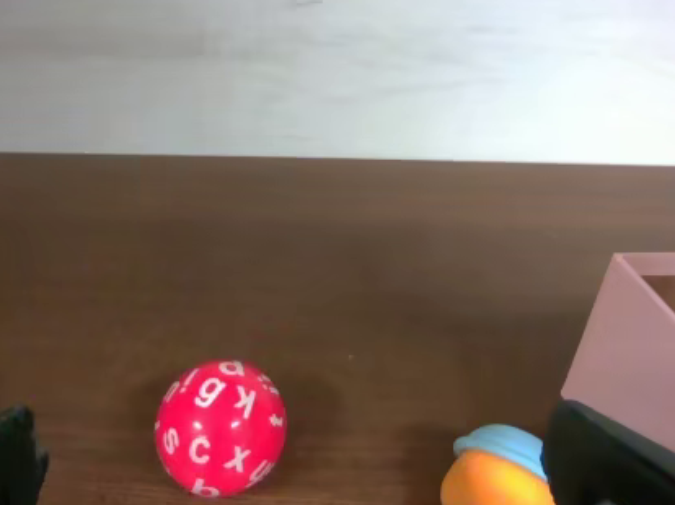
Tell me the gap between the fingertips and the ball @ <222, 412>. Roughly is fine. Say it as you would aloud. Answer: fifteen centimetres
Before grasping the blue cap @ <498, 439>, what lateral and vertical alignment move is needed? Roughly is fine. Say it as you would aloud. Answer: nine centimetres to the right / eleven centimetres down
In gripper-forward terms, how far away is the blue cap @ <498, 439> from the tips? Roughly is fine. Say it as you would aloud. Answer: ten centimetres
